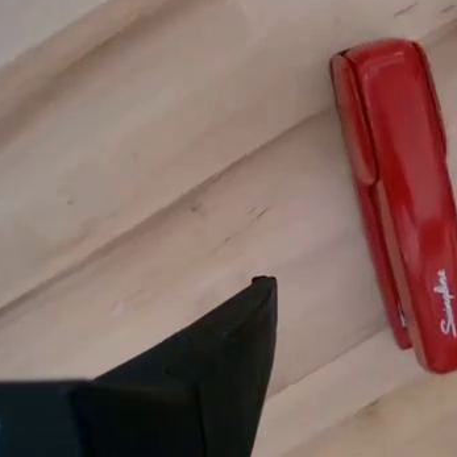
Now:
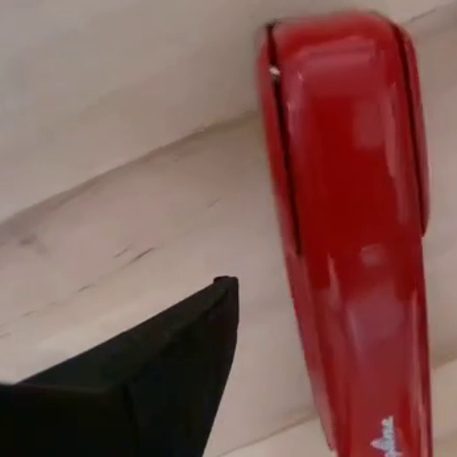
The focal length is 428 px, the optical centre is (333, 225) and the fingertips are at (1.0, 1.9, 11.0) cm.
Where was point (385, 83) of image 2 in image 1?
[414, 78]
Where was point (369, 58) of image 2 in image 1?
[404, 62]
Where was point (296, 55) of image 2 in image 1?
[364, 66]
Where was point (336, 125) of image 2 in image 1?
[390, 106]
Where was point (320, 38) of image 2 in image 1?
[376, 56]
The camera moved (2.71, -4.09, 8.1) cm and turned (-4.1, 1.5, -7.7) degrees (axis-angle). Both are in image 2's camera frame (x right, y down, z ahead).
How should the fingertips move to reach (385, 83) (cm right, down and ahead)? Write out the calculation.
In image 1: (414, 78)
Lens distortion: small
Without the rotation = (414, 78) rotated by (4.1, -1.5, 7.7) degrees = (426, 56)
Shift in x = 426 - 385 = 41 px
Pixels from centre = 426 - 333 = 93 px
Depth = (focal length × move right - pixels from centre × move ahead) / shift = (428 × 2.71 - 93 × 8.1) / 41 = (1159.88 - 753.3) / 41 = 406.58 / 41 = 9.9 cm
Right of the camera = (x - centre x) × depth / focal length = (385 - 333) × 9.9 / 428 = 1.2 cm
Down from the camera = (y - centre y) × depth / focal length = (83 - 225) × 9.9 / 428 = -3.3 cm
Offset = (right, down, depth) - fingertips = (1.2, -3.3, 9.9) - (1.0, 1.9, 11.0) = (0.2, -5.2, -1.1) cm
Between the fingers? no
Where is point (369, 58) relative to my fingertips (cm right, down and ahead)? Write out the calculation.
In image 1: (404, 62)
Lens distortion: small
Without the rotation = (404, 62) rotated by (4.1, -1.5, 7.7) degrees = (418, 38)
Shift in x = 418 - 369 = 49 px
Pixels from centre = 418 - 333 = 85 px
Depth = (focal length × move right - pixels from centre × move ahead) / shift = (428 × 2.71 - 85 × 8.1) / 49 = (1159.88 - 688.5) / 49 = 471.38 / 49 = 9.6 cm
Right of the camera = (x - centre x) × depth / focal length = (369 - 333) × 9.6 / 428 = 0.8 cm
Down from the camera = (y - centre y) × depth / focal length = (58 - 225) × 9.6 / 428 = -3.7 cm
Offset = (right, down, depth) - fingertips = (0.8, -3.7, 9.6) - (1.0, 1.9, 11.0) = (-0.2, -5.6, -1.4) cm
Between the fingers? no
